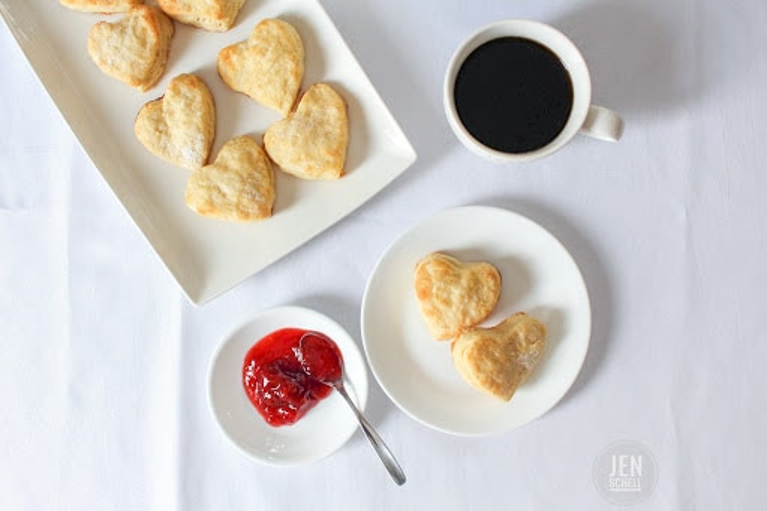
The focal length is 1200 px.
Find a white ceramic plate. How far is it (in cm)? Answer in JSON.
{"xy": [520, 291], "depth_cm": 85.3}
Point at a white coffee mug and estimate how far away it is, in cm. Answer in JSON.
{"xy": [574, 69], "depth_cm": 80.0}
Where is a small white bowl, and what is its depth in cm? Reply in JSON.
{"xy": [312, 424], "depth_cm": 85.7}
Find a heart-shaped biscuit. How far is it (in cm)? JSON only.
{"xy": [180, 123], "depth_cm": 83.6}
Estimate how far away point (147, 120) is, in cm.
84.3
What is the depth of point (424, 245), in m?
0.844
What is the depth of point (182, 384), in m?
0.875
